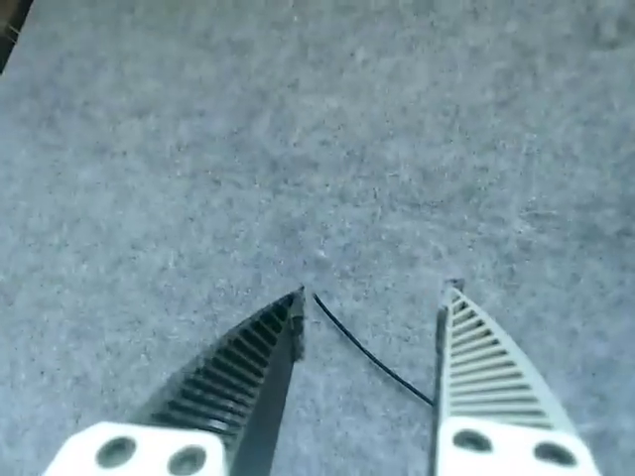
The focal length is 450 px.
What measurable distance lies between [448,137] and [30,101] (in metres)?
0.308

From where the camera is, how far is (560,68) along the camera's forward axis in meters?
0.199

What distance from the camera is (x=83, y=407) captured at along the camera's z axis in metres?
0.248

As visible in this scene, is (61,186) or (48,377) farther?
(61,186)

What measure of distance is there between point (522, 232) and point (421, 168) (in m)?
0.053

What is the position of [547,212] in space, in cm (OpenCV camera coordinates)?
(9.5, -1.1, 18.6)

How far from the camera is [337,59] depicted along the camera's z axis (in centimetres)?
24.3

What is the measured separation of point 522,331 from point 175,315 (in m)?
0.170

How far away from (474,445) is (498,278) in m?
0.123

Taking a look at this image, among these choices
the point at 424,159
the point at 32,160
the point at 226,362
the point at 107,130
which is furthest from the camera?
the point at 32,160

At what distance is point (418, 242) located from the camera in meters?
0.203

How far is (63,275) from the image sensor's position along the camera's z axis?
0.914 ft

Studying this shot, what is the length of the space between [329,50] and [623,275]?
17.8 cm

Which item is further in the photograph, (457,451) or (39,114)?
(39,114)

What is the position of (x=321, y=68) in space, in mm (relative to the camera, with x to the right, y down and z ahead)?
(3, -93, 245)

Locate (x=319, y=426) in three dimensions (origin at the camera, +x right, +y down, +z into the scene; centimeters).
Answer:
(0.1, 8.3, 19.8)

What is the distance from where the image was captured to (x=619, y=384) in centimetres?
16.3

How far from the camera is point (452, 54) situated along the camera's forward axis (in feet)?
0.720

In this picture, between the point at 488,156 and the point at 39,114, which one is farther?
the point at 39,114

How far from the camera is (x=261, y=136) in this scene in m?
0.249

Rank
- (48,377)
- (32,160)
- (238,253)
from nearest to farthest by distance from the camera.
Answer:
(238,253) < (48,377) < (32,160)

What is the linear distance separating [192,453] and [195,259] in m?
0.178

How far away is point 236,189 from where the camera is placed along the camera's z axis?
24.6cm
